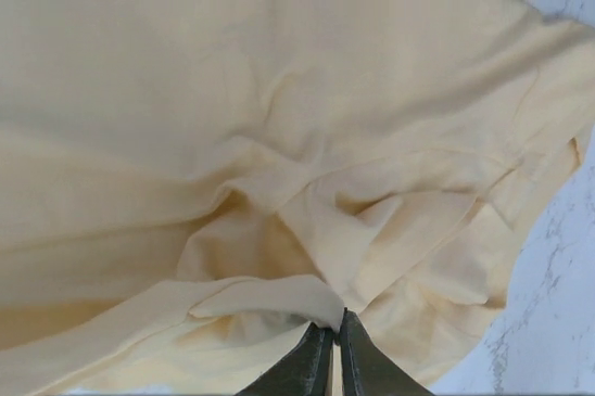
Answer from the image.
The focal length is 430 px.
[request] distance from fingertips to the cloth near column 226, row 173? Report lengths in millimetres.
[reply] The fingertips are 125 mm from the cloth.
